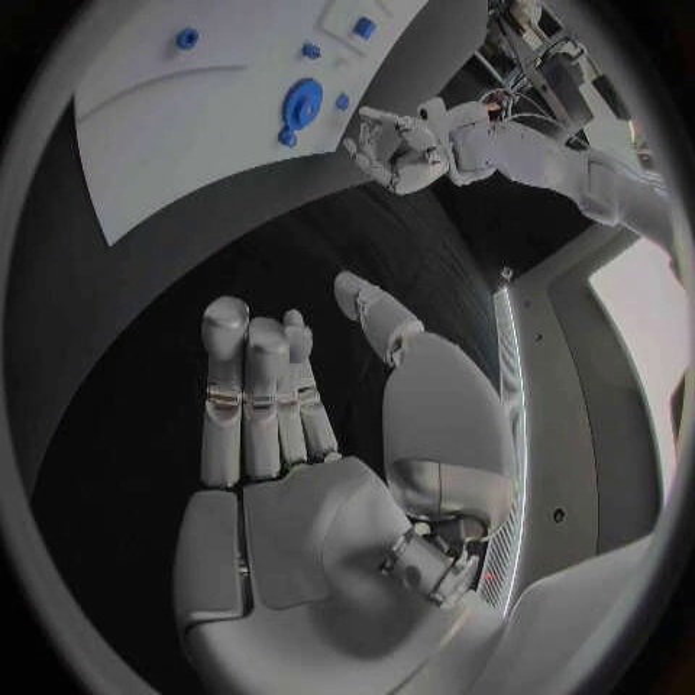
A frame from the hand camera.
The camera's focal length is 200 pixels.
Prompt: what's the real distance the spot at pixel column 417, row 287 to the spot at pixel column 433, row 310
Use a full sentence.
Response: The distance separating the spot at pixel column 417, row 287 and the spot at pixel column 433, row 310 is roughly 0.2 meters.

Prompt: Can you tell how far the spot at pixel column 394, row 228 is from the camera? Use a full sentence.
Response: The depth at the spot at pixel column 394, row 228 is 1.3 meters.

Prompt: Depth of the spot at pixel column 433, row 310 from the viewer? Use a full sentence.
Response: Relative to the camera, the spot at pixel column 433, row 310 sits at a depth of 1.2 meters.

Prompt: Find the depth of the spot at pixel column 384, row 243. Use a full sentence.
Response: The camera sees the spot at pixel column 384, row 243 at a depth of 1.1 meters.

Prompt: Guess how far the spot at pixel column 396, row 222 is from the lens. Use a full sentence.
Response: The distance between the lens and the spot at pixel column 396, row 222 is 1.3 meters.

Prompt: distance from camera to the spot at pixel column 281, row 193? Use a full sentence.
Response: The range from the camera to the spot at pixel column 281, row 193 is 0.3 meters.

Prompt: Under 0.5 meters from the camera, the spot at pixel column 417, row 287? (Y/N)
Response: N.

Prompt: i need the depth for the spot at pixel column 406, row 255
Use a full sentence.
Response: From the lens, the spot at pixel column 406, row 255 is about 1.2 meters away.

